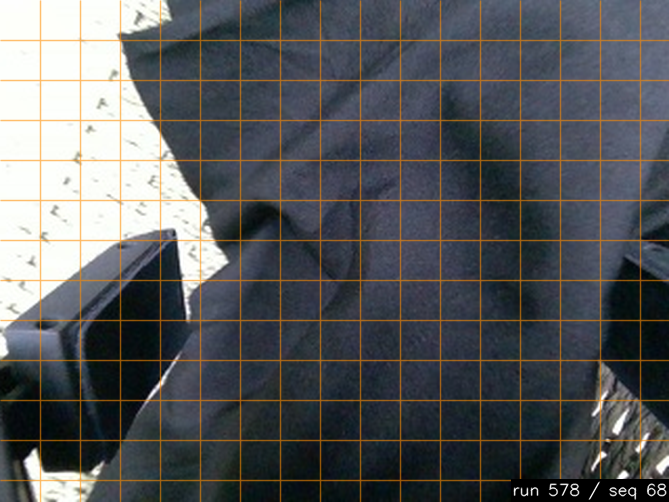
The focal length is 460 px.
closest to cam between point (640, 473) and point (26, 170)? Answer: Point (640, 473).
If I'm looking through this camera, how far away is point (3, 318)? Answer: 6.8 inches.
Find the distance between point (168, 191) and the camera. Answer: 6.4 inches.
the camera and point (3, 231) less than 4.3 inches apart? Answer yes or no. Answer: No.
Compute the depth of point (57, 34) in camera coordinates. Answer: 6.1 inches.
